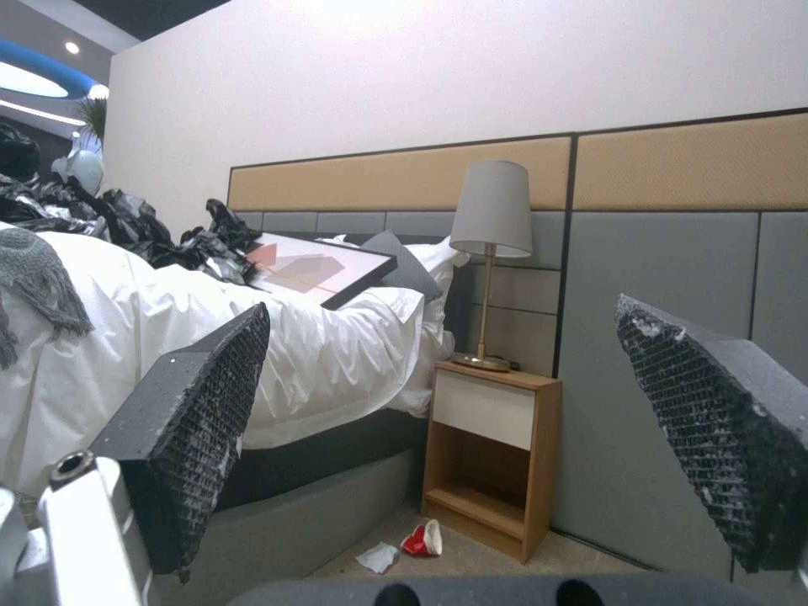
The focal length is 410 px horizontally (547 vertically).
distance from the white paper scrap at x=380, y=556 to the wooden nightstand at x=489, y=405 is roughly 0.50 metres
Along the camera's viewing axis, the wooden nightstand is 1.39 metres out.
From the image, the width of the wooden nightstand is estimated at 0.47 metres.
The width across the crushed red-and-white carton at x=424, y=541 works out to 0.11 metres.
